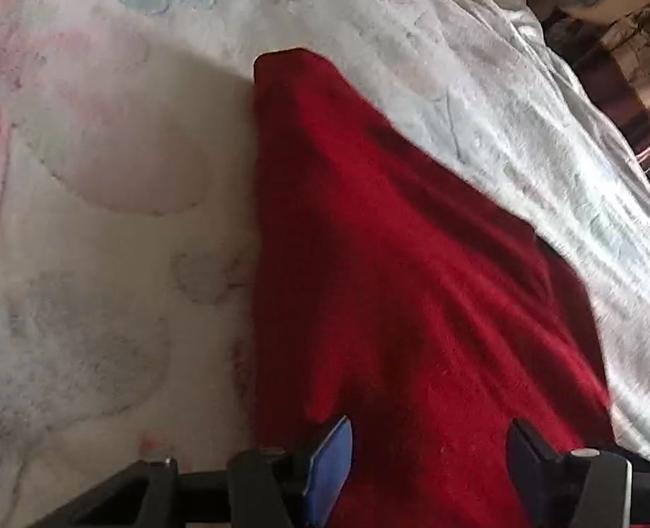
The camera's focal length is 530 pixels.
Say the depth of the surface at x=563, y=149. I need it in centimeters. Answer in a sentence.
The camera sees the surface at x=563, y=149 at a depth of 59.0 cm.
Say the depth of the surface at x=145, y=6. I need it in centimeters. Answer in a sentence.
The camera sees the surface at x=145, y=6 at a depth of 28.1 cm.
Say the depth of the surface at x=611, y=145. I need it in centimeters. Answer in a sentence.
The camera sees the surface at x=611, y=145 at a depth of 86.6 cm.
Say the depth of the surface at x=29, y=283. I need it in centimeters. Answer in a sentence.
The camera sees the surface at x=29, y=283 at a depth of 15.8 cm.
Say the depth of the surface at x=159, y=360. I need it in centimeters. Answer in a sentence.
The camera sees the surface at x=159, y=360 at a depth of 17.2 cm.
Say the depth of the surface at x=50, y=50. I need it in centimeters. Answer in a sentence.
The camera sees the surface at x=50, y=50 at a depth of 21.9 cm.
